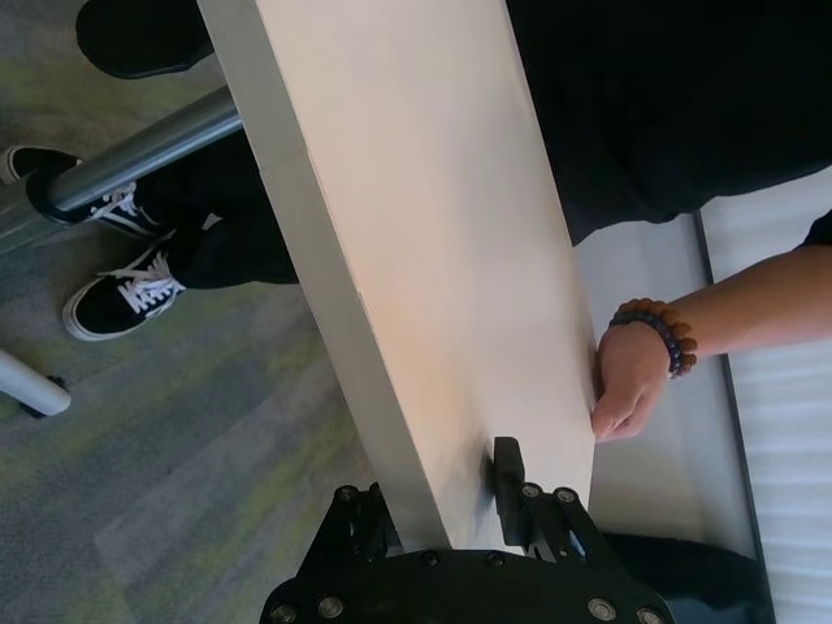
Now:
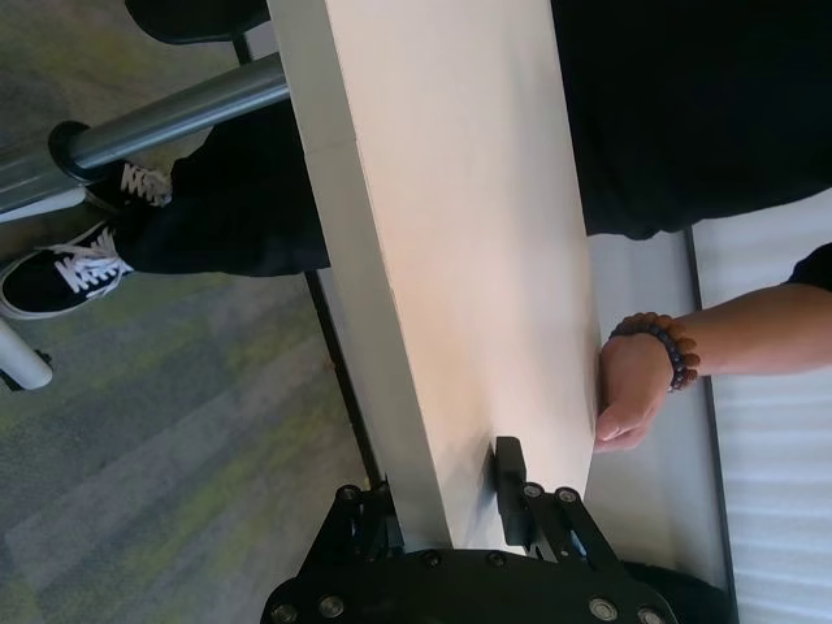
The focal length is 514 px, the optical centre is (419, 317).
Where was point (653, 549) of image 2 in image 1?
[681, 524]
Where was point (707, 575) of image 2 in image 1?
[736, 545]
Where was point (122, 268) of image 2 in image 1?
[176, 287]
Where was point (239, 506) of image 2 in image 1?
[289, 505]
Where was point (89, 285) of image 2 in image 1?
[147, 305]
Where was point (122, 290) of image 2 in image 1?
[174, 308]
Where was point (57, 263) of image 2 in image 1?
[120, 286]
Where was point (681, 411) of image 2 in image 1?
[701, 389]
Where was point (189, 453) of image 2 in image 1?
[241, 457]
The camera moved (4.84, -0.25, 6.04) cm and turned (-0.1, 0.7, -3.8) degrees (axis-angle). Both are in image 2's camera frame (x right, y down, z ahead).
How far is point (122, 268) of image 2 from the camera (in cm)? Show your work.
Match in image 1: (176, 287)
Lens distortion: small
Corrected for the turn = (176, 287) rotated by (0.1, -0.7, 3.8) degrees = (171, 270)
Disparity in x = 171 - 122 = 49 px
Pixels from centre = 171 - 419 = -248 px
Depth = (focal length * move right - pixels from centre * move ahead) / disparity = (514 * 4.84 - (-248) * 6.04) / 49 = (2487.76 - (-1497.92)) / 49 = 3985.68 / 49 = 81.3 cm
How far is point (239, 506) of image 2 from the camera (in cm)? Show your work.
Match in image 1: (289, 505)
Lens distortion: small
Corrected for the turn = (289, 505) rotated by (0.1, -0.7, 3.8) degrees = (270, 495)
Disparity in x = 270 - 239 = 31 px
Pixels from centre = 270 - 419 = -149 px
Depth = (focal length * move right - pixels from centre * move ahead) / disparity = (514 * 4.84 - (-149) * 6.04) / 31 = (2487.76 - (-899.96)) / 31 = 3387.72 / 31 = 109.3 cm
